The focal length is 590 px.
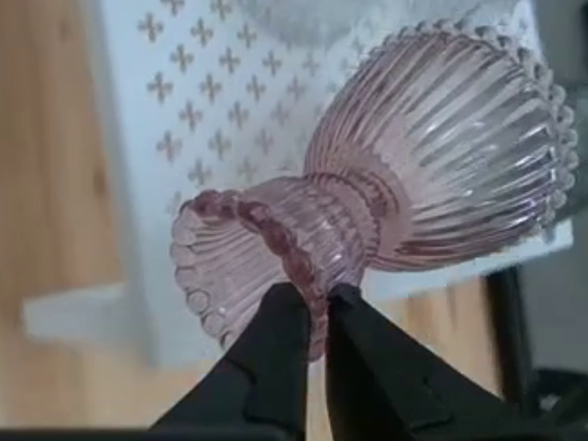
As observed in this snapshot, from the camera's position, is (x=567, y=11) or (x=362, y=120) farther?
(x=567, y=11)

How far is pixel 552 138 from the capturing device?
0.124m

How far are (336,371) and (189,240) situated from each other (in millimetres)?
50

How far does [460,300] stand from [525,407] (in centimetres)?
9.8

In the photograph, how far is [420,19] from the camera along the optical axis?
230mm

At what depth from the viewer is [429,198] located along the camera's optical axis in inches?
4.92

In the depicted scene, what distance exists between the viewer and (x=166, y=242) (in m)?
0.150

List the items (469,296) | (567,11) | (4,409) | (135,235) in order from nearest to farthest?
(135,235) → (4,409) → (469,296) → (567,11)

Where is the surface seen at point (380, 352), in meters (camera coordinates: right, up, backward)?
(0.011, -0.017, -0.078)

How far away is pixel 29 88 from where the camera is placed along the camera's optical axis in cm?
26.2

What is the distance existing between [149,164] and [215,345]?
1.98 inches

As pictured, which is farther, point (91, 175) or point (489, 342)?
point (489, 342)

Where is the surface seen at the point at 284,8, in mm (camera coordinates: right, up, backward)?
(-3, 66, -181)

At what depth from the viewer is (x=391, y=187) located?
12.5cm

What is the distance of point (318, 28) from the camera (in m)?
0.191

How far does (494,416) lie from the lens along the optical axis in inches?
2.49

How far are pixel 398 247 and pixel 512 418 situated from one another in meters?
0.063
